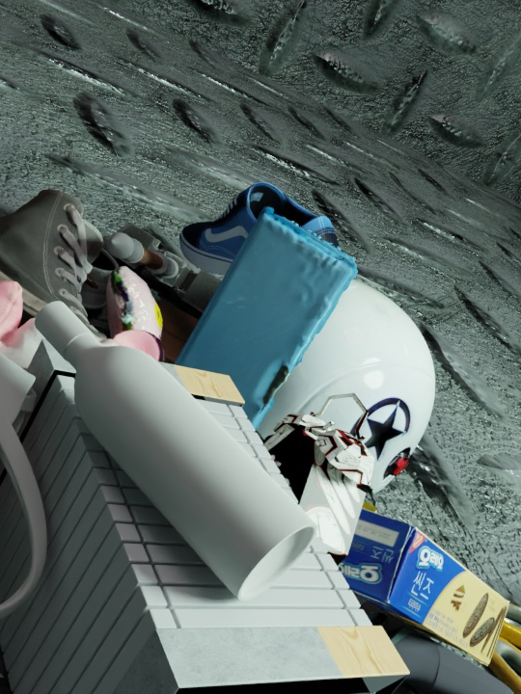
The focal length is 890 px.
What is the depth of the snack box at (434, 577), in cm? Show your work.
Endpoints: (351, 542), (502, 624)
Actual size ≈ 12.8 cm
Size in pixels = √((502 - 351)² + (624 - 542)²) = 172 px
Depth = focal length · actual size / size in pixels = 890 · 12.8 / 172 = 66.2 cm
